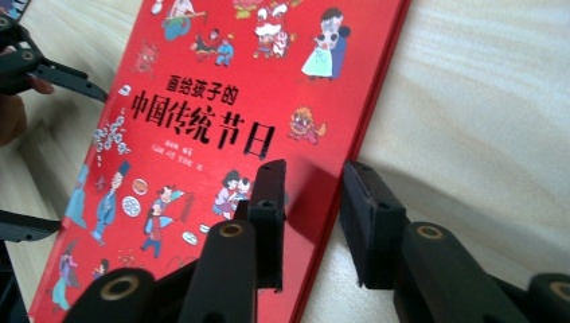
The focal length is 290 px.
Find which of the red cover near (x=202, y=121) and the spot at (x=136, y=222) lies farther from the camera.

The farther one is the spot at (x=136, y=222).

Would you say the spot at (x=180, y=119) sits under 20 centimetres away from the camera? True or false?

True

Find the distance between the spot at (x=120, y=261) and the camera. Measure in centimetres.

I'd estimate 16.3 centimetres.

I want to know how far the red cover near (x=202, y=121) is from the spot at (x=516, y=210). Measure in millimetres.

Just about 126 millimetres.

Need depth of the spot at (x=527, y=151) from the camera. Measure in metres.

About 0.090 metres.

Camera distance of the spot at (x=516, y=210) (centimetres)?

Close to 8.8 centimetres.

